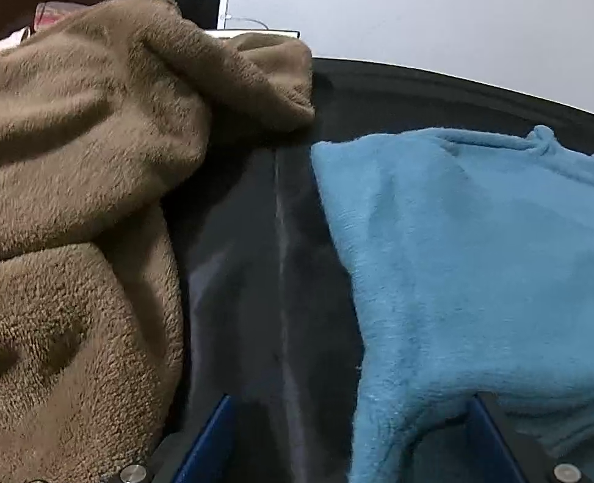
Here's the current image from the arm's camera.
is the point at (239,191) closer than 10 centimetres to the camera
no

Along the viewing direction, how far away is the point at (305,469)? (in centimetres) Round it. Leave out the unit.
10

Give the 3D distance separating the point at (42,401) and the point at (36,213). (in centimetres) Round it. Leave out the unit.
7

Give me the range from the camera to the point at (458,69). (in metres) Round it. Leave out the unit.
0.85

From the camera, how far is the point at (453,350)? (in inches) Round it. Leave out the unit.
4

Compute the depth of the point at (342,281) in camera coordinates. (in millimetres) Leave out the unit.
161

